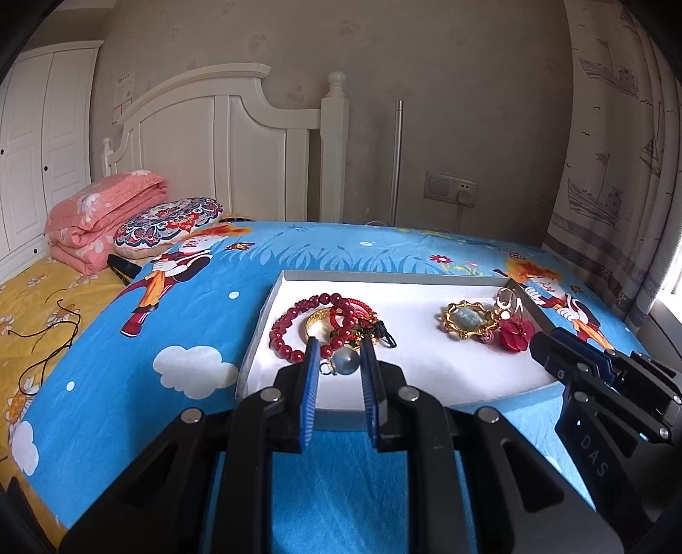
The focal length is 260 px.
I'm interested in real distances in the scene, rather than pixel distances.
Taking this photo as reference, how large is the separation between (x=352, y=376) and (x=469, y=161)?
31.36 inches

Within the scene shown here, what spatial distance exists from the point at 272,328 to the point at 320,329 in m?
0.046

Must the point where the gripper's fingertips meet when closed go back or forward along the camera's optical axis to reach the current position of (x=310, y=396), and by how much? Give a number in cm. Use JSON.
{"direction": "back", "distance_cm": 5.0}

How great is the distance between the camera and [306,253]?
41.0cm

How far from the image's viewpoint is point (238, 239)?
1.431 ft

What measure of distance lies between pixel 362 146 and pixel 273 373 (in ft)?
2.590

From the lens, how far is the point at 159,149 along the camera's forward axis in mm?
915

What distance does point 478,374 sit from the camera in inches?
7.98

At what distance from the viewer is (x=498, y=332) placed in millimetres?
248

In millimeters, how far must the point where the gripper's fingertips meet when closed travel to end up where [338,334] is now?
91

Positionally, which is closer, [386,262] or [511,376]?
[511,376]

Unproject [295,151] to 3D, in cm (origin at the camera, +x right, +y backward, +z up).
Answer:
(-15.1, -80.0, 43.1)

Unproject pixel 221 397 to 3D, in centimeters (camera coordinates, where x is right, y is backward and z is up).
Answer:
(-9.2, -17.6, -9.2)

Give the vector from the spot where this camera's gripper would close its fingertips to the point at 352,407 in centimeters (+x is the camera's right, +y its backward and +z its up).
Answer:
(1.0, -4.9, -5.9)

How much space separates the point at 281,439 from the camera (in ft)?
0.204

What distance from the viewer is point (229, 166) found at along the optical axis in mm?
881

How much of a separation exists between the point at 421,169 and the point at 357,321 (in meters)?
0.703

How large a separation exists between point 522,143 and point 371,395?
93.7cm

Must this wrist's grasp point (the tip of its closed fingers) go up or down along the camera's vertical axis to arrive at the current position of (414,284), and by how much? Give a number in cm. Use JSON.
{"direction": "up", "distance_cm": 3.1}

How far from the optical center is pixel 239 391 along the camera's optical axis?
14.8cm

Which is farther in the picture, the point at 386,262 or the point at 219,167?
the point at 219,167

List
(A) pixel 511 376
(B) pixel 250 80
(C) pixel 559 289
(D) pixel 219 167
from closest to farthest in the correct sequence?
(A) pixel 511 376 < (C) pixel 559 289 < (B) pixel 250 80 < (D) pixel 219 167

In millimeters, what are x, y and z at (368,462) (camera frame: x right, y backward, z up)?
(18, -140, -118)

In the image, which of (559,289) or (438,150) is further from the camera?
(438,150)

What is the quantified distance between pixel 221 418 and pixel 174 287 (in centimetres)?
30.3

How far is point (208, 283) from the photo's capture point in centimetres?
31.9

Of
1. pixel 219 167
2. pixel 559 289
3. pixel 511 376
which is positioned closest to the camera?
pixel 511 376
